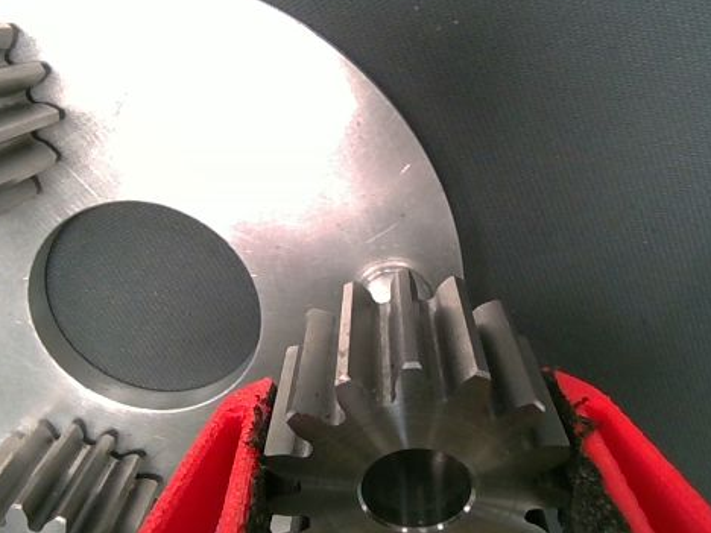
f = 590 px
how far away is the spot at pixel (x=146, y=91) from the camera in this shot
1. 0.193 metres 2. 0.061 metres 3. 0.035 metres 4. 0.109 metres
4. 0.109 metres
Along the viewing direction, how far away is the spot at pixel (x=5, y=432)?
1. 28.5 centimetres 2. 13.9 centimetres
2. 13.9 centimetres
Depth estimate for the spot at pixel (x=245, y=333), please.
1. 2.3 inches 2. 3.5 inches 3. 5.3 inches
3. 5.3 inches
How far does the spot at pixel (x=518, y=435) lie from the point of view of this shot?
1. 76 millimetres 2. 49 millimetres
1. 76 millimetres
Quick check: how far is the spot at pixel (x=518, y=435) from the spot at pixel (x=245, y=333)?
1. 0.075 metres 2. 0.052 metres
1. 0.075 metres
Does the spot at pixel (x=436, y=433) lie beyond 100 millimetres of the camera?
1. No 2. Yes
1. No
